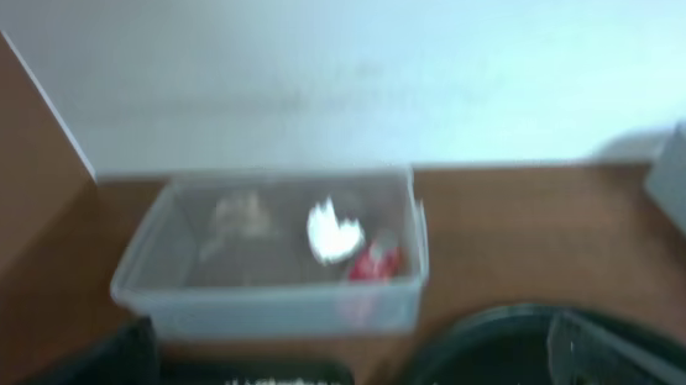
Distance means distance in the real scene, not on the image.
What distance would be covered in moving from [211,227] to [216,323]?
190 millimetres

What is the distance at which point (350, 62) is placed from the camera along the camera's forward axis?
1.862ft

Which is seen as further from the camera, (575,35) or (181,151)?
(181,151)

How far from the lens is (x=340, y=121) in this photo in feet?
2.065

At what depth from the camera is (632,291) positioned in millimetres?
440

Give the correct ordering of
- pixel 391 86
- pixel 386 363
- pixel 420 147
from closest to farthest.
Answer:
1. pixel 386 363
2. pixel 391 86
3. pixel 420 147

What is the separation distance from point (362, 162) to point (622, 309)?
1.348ft

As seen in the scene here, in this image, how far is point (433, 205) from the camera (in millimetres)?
589

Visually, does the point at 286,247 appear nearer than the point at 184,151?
Yes

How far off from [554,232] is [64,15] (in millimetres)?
732

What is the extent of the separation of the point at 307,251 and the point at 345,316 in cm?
14.9

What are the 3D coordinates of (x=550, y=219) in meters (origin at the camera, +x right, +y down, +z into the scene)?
(0.285, 0.036, 0.540)

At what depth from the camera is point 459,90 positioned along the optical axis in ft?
1.893

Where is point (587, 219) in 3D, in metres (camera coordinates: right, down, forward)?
(0.333, 0.036, 0.532)

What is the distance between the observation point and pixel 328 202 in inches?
21.43

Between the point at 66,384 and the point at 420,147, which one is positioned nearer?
the point at 66,384

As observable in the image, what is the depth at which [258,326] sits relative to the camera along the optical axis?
1.407 feet

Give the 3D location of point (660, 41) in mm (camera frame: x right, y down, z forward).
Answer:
(413, -197, 503)

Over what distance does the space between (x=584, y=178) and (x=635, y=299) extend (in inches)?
8.72

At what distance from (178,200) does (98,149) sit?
0.296 meters

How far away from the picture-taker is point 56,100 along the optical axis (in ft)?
2.155

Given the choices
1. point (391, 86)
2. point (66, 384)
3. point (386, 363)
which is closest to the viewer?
point (66, 384)

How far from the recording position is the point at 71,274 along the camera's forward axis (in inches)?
22.10
